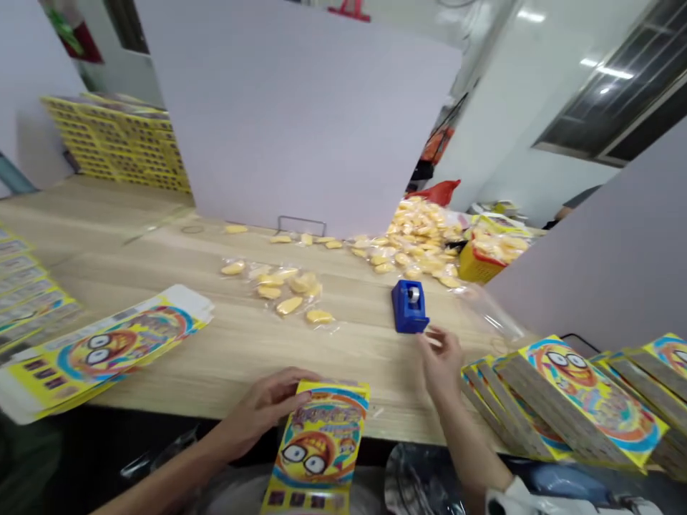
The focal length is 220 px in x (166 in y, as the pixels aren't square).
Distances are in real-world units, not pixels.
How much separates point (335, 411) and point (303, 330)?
0.607 feet

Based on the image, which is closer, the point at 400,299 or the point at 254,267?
the point at 400,299

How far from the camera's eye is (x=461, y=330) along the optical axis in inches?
20.56

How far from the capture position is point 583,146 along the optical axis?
1.70 m

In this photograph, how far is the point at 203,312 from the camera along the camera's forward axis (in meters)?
0.45

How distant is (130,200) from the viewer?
0.80 meters

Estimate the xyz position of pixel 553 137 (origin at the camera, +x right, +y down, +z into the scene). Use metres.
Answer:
(1.706, -1.288, 1.640)

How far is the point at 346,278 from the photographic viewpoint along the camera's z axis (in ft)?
2.00

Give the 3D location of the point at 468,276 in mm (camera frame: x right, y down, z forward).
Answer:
(385, 77, 652)

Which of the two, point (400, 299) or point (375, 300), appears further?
point (375, 300)

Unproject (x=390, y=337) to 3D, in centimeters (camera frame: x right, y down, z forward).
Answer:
(10.1, 22.4, 46.7)

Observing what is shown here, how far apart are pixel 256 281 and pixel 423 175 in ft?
5.29

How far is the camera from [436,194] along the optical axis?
120.9 centimetres

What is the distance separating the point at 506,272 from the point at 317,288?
0.50 meters

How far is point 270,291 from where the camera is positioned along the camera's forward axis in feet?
1.69

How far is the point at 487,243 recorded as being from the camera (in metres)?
0.58

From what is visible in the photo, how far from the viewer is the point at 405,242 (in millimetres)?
741

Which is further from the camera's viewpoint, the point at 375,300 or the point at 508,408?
the point at 375,300

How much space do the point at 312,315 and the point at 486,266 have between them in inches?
19.59

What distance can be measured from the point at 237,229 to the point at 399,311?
588 mm

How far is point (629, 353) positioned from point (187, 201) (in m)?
1.19
